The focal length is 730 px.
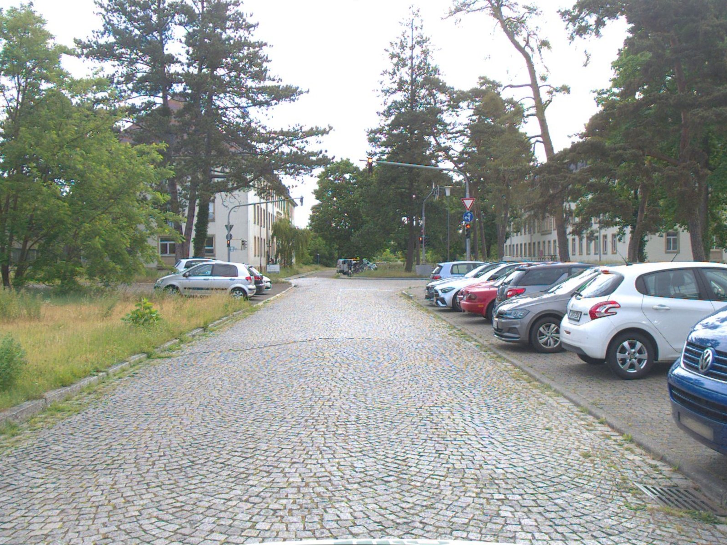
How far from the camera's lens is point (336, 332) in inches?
626

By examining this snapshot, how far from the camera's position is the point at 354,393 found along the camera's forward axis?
331 inches

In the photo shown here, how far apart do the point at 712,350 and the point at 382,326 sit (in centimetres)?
1208

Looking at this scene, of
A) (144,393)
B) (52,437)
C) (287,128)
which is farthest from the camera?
(287,128)

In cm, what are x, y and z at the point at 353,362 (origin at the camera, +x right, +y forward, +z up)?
(-15, 1097, -129)

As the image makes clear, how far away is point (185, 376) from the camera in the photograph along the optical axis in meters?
10.2

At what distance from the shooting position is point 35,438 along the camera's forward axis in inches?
268

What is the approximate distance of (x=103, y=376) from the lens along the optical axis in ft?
33.2

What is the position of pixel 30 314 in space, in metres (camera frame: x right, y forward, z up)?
(-8.25, 18.08, -0.98)

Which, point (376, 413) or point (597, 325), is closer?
point (376, 413)

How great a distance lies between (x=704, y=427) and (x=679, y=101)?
80.0 feet

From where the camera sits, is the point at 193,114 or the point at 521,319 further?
the point at 193,114

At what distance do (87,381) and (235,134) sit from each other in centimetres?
3771

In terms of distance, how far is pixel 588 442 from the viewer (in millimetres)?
6495

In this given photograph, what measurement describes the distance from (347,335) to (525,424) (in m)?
8.31

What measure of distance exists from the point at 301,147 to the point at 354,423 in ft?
138

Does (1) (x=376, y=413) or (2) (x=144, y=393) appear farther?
(2) (x=144, y=393)

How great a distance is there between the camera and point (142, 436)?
655 cm

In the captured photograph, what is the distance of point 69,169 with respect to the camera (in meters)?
25.4

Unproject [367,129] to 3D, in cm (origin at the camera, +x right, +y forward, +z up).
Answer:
(36, 7165, 1331)

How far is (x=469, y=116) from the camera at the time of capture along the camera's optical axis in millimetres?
66585

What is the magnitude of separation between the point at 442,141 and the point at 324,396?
6717 centimetres

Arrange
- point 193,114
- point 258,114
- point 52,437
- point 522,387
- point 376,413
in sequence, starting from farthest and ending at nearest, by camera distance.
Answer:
point 258,114
point 193,114
point 522,387
point 376,413
point 52,437
